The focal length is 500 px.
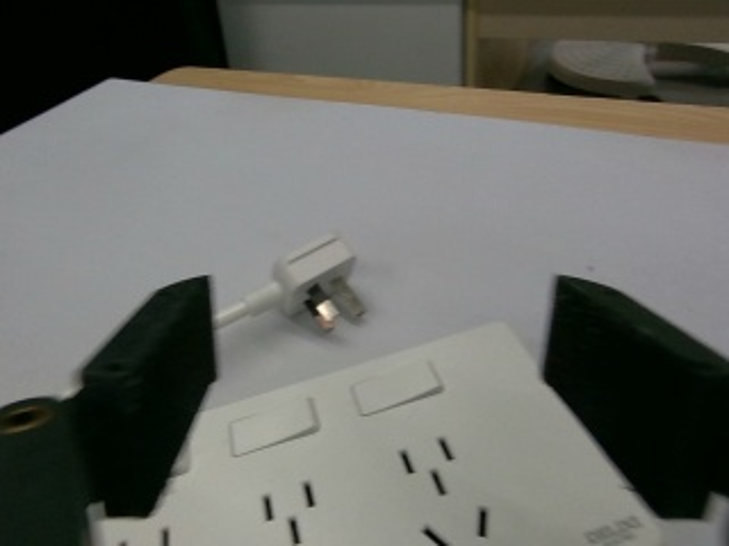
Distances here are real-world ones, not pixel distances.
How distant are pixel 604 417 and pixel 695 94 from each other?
1.850m

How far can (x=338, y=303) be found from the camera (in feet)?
0.750

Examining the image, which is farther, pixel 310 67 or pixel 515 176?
pixel 310 67

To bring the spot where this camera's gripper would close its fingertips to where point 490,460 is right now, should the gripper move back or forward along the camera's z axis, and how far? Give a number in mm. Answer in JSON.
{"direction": "forward", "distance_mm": 35}

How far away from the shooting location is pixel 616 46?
1.663m

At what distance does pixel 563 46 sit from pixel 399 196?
1717 mm

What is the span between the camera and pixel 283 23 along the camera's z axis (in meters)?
1.489

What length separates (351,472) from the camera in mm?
150

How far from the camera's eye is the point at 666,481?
0.074 metres

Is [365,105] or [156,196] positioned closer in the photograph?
[156,196]

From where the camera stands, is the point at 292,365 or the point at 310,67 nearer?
the point at 292,365

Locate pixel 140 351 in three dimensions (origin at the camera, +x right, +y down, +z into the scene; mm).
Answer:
(-33, 11, 70)

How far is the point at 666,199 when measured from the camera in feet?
0.883

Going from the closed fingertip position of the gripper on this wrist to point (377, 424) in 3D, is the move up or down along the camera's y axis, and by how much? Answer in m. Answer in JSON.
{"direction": "down", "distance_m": 0.043}

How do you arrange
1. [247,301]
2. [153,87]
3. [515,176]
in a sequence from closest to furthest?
[247,301]
[515,176]
[153,87]

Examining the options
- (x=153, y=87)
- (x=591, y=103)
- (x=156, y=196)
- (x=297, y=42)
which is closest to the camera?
(x=156, y=196)

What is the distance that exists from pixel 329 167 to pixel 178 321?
27.0 cm

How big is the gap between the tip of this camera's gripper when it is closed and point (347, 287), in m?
0.118

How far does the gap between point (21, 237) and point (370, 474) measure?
0.994 feet

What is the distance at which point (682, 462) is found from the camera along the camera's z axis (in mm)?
72

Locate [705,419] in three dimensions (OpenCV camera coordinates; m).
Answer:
(0.046, 0.020, 0.069)

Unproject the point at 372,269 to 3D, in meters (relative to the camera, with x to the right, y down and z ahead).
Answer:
(0.004, -0.002, 0.255)

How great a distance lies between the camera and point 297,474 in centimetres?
15.1

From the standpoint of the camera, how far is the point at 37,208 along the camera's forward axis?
1.146 ft

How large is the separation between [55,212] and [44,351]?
0.475 feet

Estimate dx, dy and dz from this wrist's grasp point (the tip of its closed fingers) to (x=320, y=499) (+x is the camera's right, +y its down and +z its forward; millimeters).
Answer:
(-15, 60, 32)

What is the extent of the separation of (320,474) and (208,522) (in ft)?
0.115
